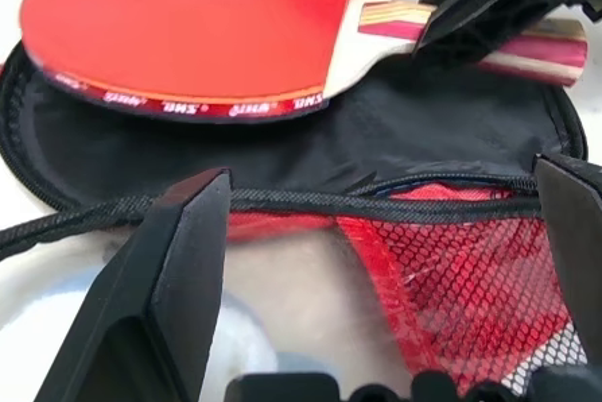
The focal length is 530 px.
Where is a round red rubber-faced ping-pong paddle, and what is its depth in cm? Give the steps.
Pixel: (189, 18)
Opposite edges: (20, 26), (422, 26)
Size in the image = 422 - 20 = 402 px
Actual size ≈ 18.7 cm
Distance from the camera = focal length * actual size / size in the image = 530 * 18.7 / 402 = 24.7 cm
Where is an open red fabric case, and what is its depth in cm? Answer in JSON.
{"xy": [318, 138], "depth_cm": 25.4}
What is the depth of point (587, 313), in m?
0.095
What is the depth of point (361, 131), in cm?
25.7
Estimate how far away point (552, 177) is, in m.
0.115
